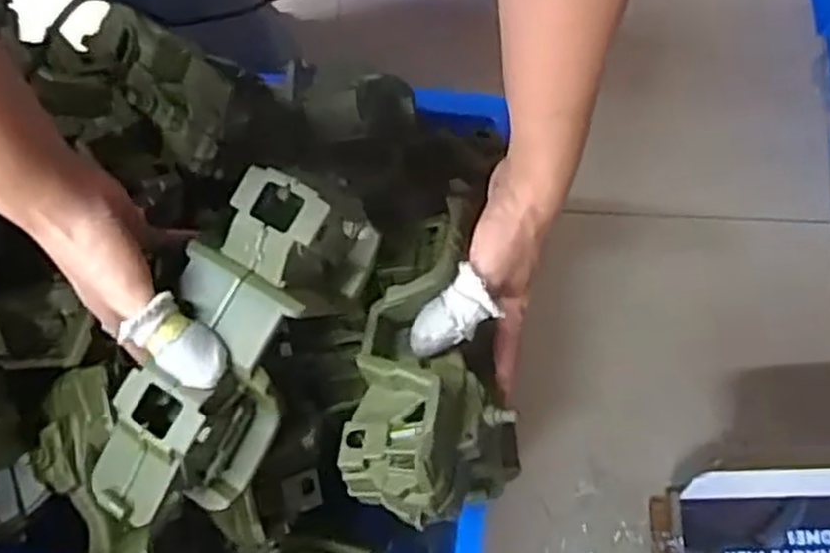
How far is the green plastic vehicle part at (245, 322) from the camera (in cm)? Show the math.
Opposite edges: (316, 191), (124, 525)
Physical size ≈ 19.6 cm
Apparent size = √((316 - 124)² + (525 - 191)²) = 385 px
Focal length ≈ 800 px
Depth = focal length · physical size / apparent size = 800 · 19.6 / 385 = 40.7 cm
